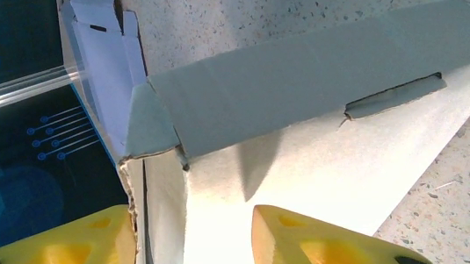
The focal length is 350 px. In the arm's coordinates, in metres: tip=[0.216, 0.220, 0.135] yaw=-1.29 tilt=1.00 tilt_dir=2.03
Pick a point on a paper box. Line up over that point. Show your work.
Paper box: at (322, 124)
Where the gripper would land: (195, 224)
Error right in the image ≈ 0.009 m
Error up in the image ≈ 0.025 m
Image right, in the arm's axes = (cos(yaw), sin(yaw)) = (cos(-1.29), sin(-1.29)) = (0.277, -0.961)
Image up, in the arm's axes = (-sin(yaw), cos(yaw)) = (0.961, 0.277)
Move = error right * image right + error up * image up = 0.009 * (0.277, -0.961) + 0.025 * (0.961, 0.277) = (0.027, -0.002) m
New position = tip + move = (0.216, 0.220) + (0.027, -0.002) = (0.243, 0.218) m
Length of the move = sqrt(0.027^2 + (-0.002)^2) = 0.027 m
Lined up before the move (within 0.02 m)? 0.027 >= 0.02, so no
